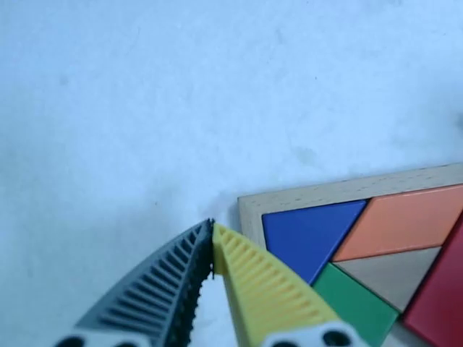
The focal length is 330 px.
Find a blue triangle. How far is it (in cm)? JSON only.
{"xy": [304, 236], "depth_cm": 14.5}
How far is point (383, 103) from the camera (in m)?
0.170
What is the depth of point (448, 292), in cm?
13.8
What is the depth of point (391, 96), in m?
0.171
